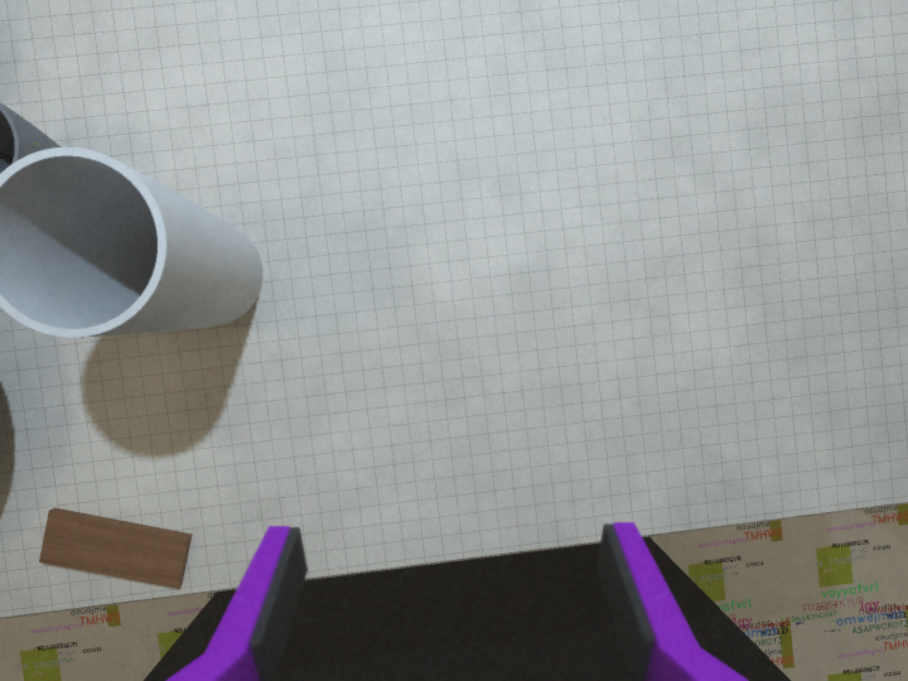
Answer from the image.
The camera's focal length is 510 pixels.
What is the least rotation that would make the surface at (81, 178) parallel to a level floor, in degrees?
89

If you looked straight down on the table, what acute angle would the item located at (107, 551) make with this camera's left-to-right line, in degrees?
12

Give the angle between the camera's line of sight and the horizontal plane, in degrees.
87

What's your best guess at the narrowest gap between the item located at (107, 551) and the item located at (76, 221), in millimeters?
111

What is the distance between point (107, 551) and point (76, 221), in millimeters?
175

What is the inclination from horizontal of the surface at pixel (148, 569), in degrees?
0

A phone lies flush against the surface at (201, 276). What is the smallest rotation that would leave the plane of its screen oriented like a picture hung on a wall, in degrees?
1

